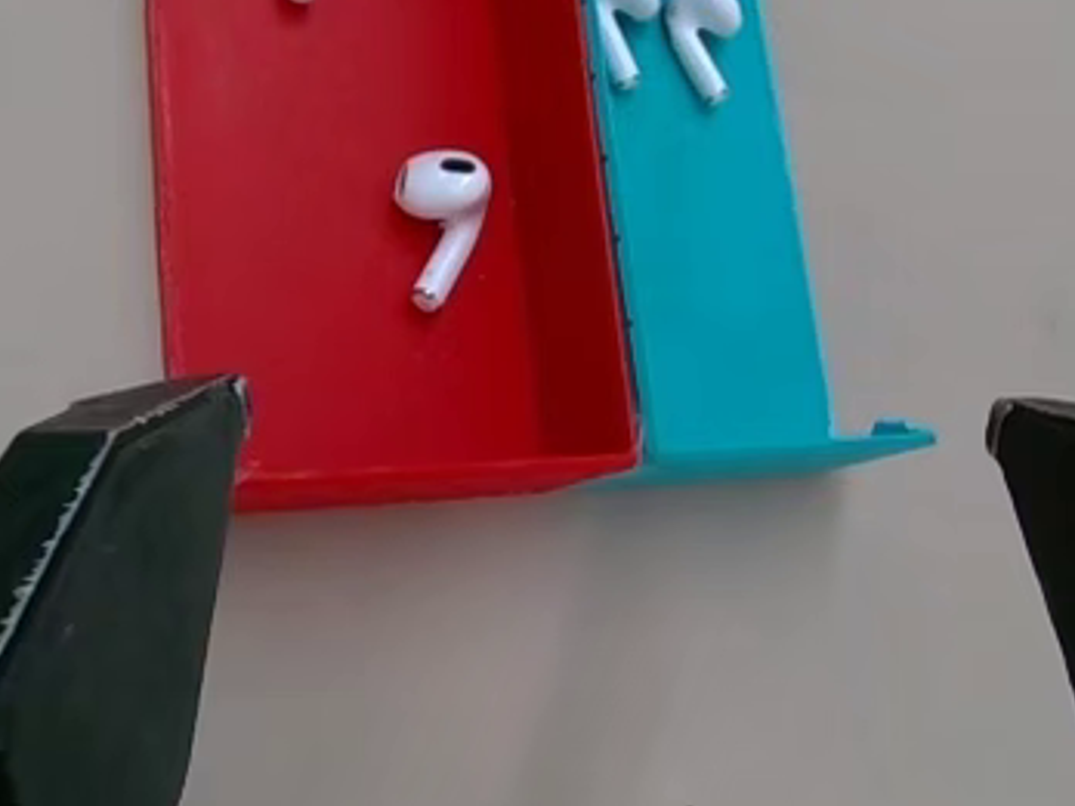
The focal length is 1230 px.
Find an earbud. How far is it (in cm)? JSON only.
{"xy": [443, 183], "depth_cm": 22.7}
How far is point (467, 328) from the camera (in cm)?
23.2
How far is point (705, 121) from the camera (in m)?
0.277
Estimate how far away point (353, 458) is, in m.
0.213
